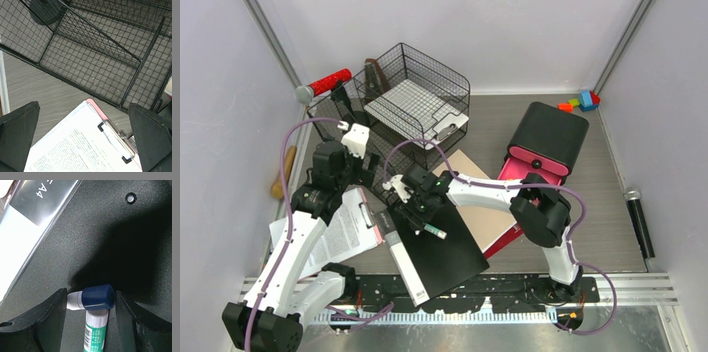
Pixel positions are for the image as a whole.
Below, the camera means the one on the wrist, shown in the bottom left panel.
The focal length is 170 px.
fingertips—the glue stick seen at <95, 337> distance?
40 mm
